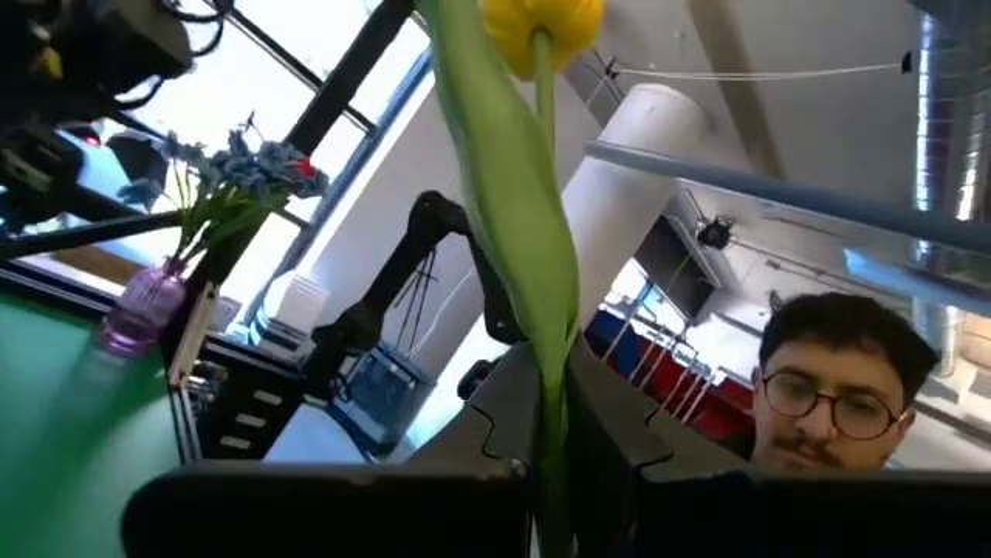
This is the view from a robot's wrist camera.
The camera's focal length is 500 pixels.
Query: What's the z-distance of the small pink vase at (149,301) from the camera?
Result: 25.2 in
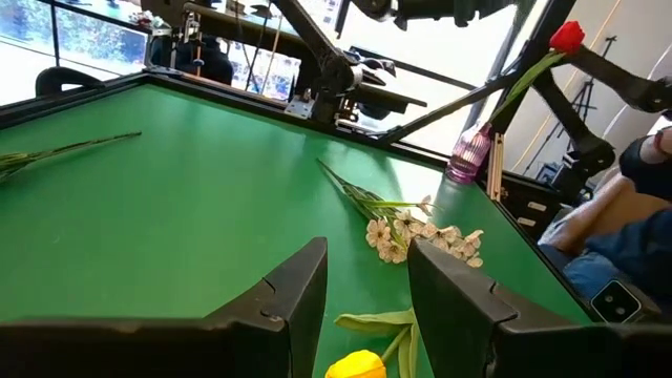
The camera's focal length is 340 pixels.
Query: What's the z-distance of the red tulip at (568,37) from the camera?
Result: 22.6 in
